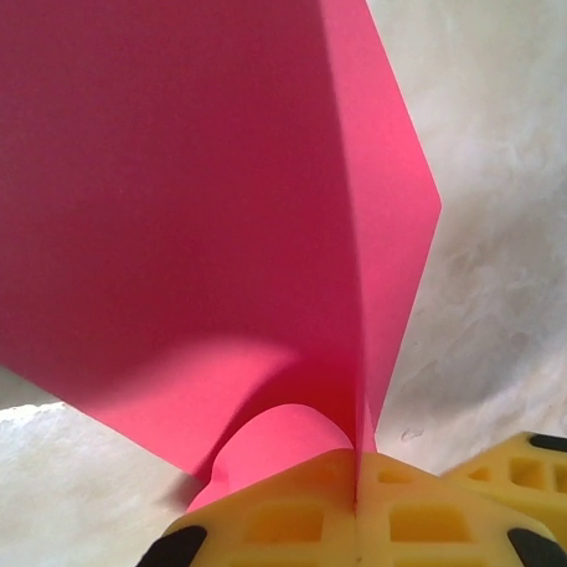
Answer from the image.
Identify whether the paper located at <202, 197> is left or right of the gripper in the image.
Left.
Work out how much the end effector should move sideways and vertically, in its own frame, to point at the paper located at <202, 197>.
Left 2.9 cm and up 4.9 cm.
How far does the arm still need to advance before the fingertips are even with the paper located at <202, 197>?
About 1.9 cm.
